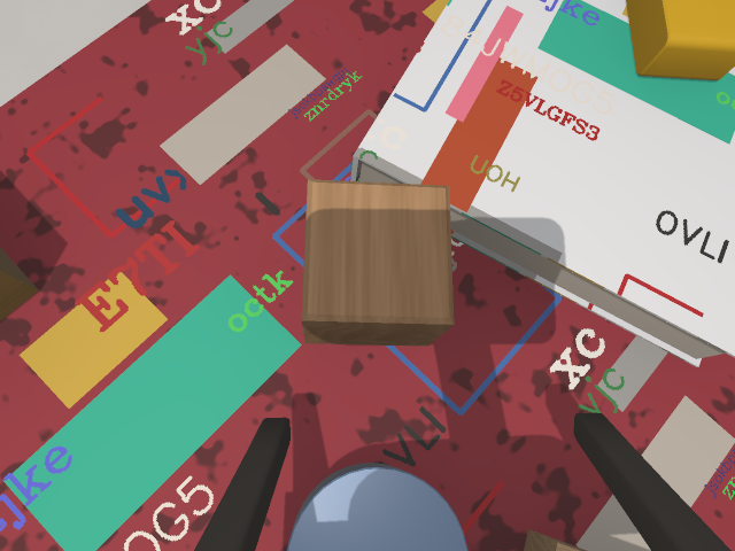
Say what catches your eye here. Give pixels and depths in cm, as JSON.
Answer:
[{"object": "block", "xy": [377, 263], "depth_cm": 13.7}, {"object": "book", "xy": [574, 163], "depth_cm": 17.0}]

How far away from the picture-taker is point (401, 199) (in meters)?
0.142

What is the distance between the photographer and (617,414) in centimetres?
16.9

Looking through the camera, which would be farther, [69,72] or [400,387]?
[69,72]

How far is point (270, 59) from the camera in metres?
0.194

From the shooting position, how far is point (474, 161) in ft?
0.549

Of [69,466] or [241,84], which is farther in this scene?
[241,84]

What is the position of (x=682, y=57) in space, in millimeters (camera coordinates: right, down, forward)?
(97, -67, 170)

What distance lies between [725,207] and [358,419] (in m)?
0.129

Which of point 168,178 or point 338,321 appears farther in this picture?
point 168,178

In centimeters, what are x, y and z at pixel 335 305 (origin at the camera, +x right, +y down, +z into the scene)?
(-0.8, 0.7, 13.3)

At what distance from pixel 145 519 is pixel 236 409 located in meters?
0.037

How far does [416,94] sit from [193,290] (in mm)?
92

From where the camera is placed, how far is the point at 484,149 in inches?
6.64

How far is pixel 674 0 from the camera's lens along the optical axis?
0.548 feet

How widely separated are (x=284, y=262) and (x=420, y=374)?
0.180 ft

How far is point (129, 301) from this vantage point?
167 millimetres

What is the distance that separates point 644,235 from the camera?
16.5 cm
